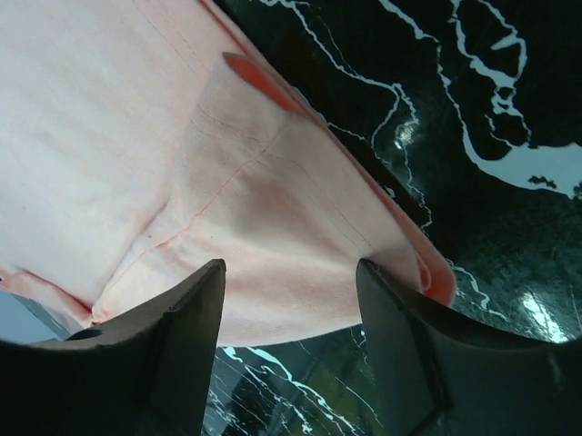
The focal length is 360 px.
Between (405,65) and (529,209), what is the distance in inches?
2.15

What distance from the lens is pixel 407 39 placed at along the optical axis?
9.1 centimetres

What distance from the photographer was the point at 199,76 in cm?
13.1

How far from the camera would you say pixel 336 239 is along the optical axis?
141 mm

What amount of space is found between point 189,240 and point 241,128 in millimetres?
88

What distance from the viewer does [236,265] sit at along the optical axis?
0.189 m

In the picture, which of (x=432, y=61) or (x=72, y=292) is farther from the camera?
(x=72, y=292)

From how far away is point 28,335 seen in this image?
2.506 ft

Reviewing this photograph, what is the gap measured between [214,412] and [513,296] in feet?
1.448

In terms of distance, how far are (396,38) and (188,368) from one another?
0.344 ft

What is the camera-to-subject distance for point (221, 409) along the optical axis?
426 millimetres

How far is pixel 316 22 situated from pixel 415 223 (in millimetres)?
72

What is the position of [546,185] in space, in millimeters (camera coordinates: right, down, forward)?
(69, -10, 96)

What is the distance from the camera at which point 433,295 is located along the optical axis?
135 mm

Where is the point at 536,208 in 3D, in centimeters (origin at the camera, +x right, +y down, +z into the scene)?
(6.9, -0.4, 10.1)

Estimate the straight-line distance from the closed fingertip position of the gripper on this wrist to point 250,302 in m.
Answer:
0.060

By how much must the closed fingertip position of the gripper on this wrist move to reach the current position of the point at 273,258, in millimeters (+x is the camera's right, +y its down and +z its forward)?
(-8, -2, 19)

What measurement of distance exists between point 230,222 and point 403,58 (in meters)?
0.102

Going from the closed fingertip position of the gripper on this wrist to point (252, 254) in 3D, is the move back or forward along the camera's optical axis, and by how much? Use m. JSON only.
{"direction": "forward", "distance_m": 0.025}

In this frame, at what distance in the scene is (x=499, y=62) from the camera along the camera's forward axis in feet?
0.277

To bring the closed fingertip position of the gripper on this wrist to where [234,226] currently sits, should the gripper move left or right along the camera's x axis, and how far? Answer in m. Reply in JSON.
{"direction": "left", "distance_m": 0.026}

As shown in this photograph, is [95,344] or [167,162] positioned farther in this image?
[167,162]

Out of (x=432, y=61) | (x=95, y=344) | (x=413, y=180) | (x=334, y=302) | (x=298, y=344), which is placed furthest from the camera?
(x=298, y=344)

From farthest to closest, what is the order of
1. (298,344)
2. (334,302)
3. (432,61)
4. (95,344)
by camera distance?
(298,344), (334,302), (432,61), (95,344)

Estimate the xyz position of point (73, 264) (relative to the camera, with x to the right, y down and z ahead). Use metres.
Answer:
(-0.231, 0.045, 0.368)

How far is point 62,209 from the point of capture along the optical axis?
0.945ft
